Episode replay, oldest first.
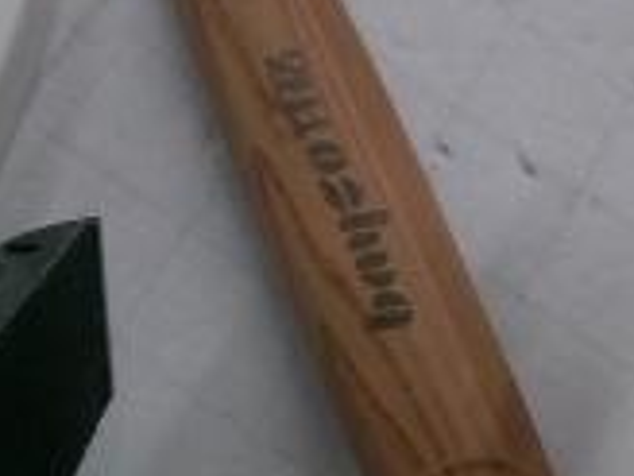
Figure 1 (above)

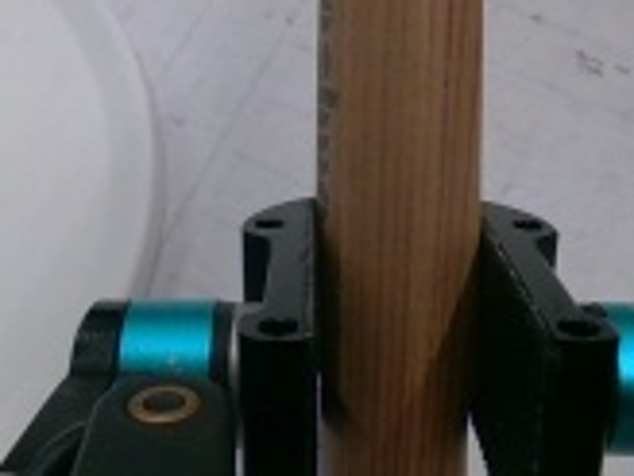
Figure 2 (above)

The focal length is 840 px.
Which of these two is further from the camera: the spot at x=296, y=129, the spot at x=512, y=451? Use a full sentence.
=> Comparing how far the spot at x=296, y=129 and the spot at x=512, y=451 are from the camera, the farther is the spot at x=296, y=129.
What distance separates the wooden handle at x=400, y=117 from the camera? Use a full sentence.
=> The camera's distance to the wooden handle at x=400, y=117 comes out to 82 mm.
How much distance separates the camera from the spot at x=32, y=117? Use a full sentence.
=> The camera is separated from the spot at x=32, y=117 by 230 mm.
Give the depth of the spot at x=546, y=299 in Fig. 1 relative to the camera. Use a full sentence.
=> The distance from the camera to the spot at x=546, y=299 in Fig. 1 is 129 mm.
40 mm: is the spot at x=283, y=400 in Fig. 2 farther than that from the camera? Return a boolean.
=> true
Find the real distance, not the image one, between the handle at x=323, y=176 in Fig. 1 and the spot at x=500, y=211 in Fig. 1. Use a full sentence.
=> Measured point to point, the handle at x=323, y=176 in Fig. 1 and the spot at x=500, y=211 in Fig. 1 are 37 mm apart.
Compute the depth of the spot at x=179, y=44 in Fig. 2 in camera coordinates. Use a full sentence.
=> From the lens, the spot at x=179, y=44 in Fig. 2 is about 248 mm away.
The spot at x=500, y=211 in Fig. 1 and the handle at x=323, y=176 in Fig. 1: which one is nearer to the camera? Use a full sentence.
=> Measured from the camera, the closer of the spot at x=500, y=211 in Fig. 1 and the handle at x=323, y=176 in Fig. 1 is the handle at x=323, y=176 in Fig. 1.
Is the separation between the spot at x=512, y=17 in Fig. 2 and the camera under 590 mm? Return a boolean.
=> true
